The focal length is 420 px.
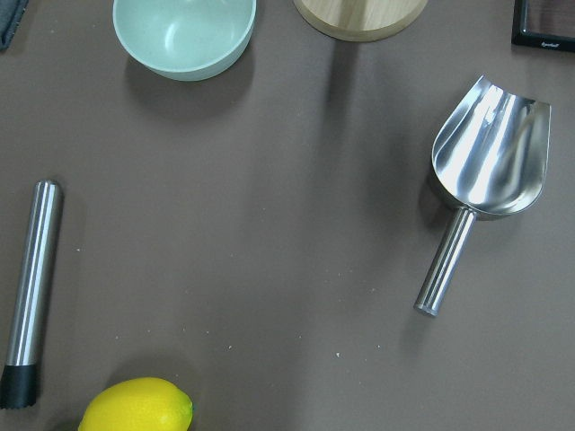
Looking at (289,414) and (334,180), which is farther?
(334,180)

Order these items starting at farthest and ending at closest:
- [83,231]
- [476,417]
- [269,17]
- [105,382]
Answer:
1. [269,17]
2. [83,231]
3. [105,382]
4. [476,417]

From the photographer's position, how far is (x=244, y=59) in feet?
1.41

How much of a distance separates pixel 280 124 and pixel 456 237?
0.646 ft

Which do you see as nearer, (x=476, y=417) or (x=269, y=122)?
(x=476, y=417)

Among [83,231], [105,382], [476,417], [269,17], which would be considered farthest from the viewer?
[269,17]

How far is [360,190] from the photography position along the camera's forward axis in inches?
15.65

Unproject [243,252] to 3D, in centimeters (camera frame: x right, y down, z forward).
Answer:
(-4.3, 3.7, 39.2)

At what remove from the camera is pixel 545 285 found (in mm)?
371

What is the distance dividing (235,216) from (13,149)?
24.4cm

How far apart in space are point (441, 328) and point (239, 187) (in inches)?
8.93

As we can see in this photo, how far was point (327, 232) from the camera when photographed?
0.39 m

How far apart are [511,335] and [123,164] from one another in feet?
1.30

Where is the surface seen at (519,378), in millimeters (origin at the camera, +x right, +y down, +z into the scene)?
(200, 142, 358)

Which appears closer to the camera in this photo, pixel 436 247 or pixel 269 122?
pixel 436 247

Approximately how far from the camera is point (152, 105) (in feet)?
1.40

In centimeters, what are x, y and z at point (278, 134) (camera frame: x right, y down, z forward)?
(-1.0, -8.0, 41.3)

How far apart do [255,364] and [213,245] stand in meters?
0.12

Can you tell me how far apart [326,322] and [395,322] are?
0.203ft

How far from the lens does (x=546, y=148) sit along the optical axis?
1.189 ft

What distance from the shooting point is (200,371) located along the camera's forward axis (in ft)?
1.23

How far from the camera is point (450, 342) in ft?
1.20

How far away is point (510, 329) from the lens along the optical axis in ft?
1.20
